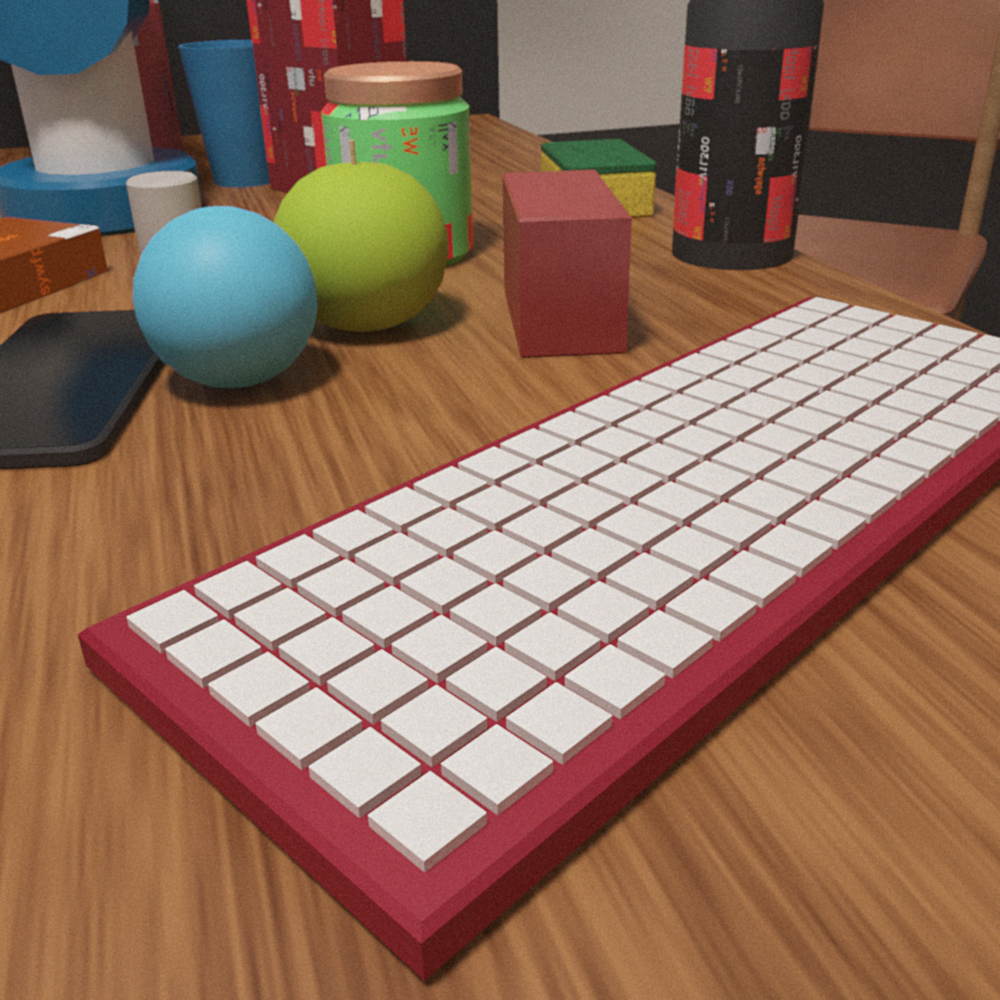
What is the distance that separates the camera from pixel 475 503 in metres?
0.300

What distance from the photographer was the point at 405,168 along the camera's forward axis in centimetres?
53.6

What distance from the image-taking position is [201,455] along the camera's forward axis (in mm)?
370

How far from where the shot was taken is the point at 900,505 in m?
0.300

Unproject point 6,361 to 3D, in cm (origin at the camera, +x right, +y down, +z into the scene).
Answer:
(-21.2, -5.9, 43.5)

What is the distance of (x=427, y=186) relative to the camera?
21.40 inches

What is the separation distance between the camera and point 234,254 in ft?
1.251

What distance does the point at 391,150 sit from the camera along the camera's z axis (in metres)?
0.531

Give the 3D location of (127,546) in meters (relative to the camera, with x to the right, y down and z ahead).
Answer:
(-0.116, 0.014, 0.315)

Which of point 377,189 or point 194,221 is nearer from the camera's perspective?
point 194,221

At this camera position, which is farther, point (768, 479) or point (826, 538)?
point (768, 479)

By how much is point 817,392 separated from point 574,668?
0.184 meters

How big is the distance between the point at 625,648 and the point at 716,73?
38.4cm

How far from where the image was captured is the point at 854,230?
5.162ft

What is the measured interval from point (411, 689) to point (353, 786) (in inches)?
1.21

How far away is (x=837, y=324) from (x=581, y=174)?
0.148 meters

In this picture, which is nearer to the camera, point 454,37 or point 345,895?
point 345,895
